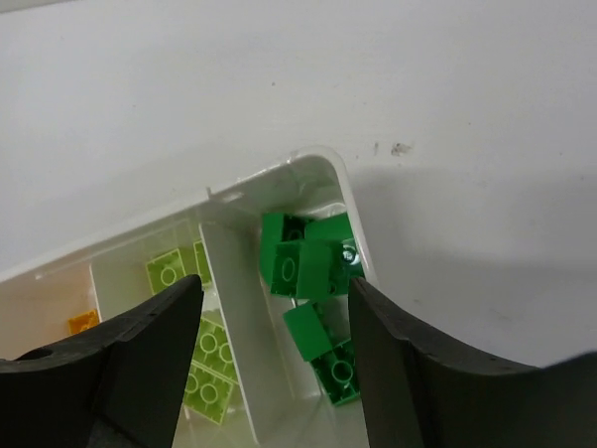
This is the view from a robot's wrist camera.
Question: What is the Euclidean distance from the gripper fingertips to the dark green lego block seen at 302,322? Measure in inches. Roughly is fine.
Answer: Approximately 4 inches.

